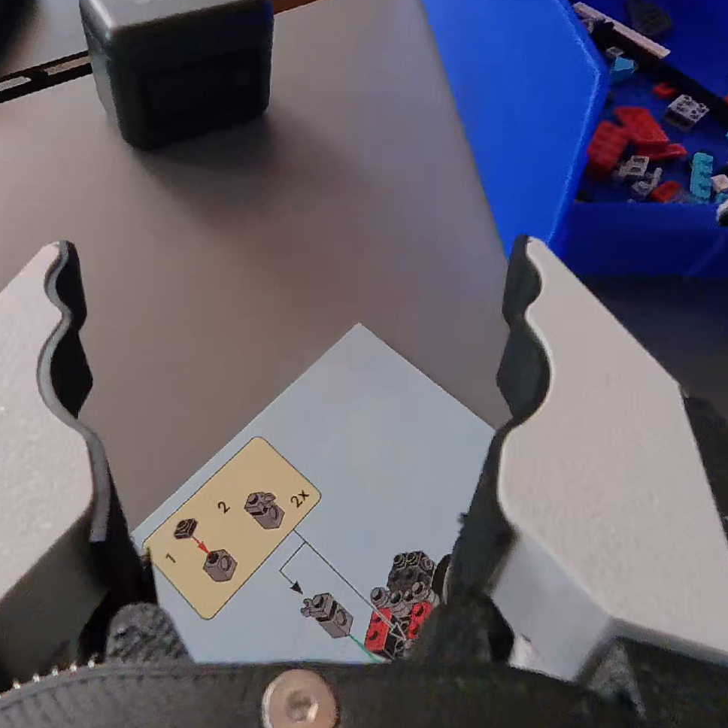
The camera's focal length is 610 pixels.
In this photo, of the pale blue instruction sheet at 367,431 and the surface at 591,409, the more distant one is the pale blue instruction sheet at 367,431.
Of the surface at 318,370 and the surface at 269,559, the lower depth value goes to the surface at 269,559.
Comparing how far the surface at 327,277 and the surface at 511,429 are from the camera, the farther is the surface at 327,277.
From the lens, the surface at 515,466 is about 3.2 in away.
